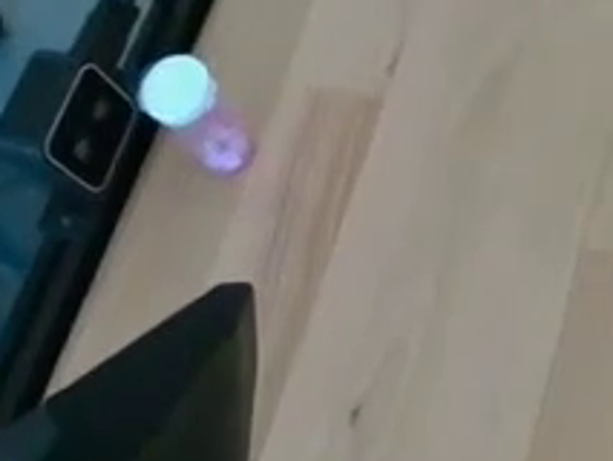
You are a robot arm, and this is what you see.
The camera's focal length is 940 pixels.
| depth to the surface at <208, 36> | 436 millimetres |
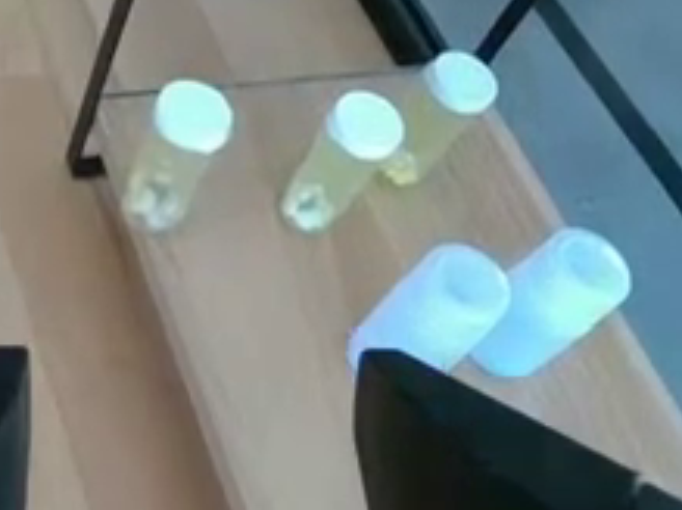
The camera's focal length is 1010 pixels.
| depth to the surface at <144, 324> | 416 millimetres |
